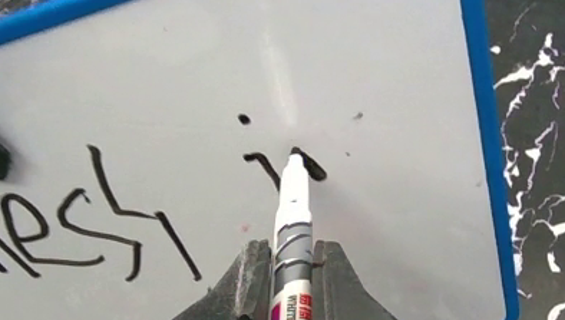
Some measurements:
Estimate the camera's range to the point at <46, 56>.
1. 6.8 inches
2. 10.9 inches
1.
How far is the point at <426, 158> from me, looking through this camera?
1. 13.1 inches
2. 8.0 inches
2.
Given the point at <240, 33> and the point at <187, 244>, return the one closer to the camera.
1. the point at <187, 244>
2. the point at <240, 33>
2.
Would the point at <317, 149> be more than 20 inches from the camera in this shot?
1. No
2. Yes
1.
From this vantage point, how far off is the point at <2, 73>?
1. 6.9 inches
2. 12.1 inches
1.
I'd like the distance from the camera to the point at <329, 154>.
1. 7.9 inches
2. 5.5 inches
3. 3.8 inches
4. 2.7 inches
1.
